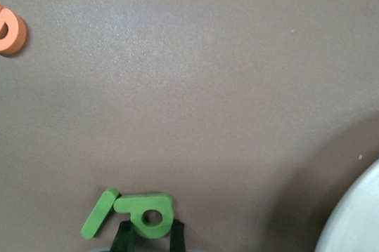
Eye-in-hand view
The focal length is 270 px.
### What is the distance that the fingertips are from the beige plate @ [365, 238]?
[A] 115 mm
[B] 162 mm
[C] 227 mm
[A] 115 mm

